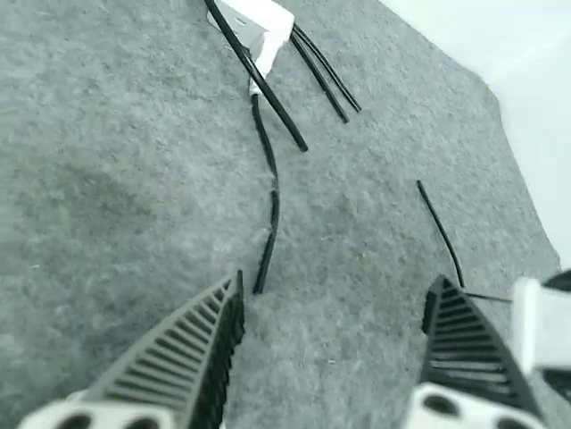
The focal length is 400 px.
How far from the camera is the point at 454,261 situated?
271 mm

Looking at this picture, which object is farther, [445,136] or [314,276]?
[445,136]

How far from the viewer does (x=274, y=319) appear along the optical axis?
17.3 cm

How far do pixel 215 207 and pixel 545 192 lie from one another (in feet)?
1.254

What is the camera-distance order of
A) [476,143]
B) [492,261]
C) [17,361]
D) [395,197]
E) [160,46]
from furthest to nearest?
[476,143] > [492,261] > [395,197] > [160,46] > [17,361]

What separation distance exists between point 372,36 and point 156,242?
0.239 meters

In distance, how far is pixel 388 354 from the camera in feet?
0.680

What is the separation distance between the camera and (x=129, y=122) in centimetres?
16.2

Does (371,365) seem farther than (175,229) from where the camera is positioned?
Yes

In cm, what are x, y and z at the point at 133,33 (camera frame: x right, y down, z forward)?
(-6.6, -8.0, 17.6)

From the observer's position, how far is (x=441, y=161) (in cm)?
30.4

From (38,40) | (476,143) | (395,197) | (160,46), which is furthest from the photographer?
(476,143)

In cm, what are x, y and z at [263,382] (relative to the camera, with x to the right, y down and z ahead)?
(-0.8, 6.6, 16.1)

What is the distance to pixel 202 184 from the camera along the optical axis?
17.2cm

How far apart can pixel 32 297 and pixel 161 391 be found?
6.9 cm

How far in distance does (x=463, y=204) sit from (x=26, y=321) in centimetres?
28.3

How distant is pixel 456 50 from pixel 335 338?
37.3 cm

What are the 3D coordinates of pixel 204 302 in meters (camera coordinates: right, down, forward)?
(-0.022, 0.023, 0.109)

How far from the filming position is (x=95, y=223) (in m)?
0.142

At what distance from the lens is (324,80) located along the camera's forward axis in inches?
9.55

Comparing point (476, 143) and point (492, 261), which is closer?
point (492, 261)

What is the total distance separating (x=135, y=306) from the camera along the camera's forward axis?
0.463 feet

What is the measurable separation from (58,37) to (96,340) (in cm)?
11.5
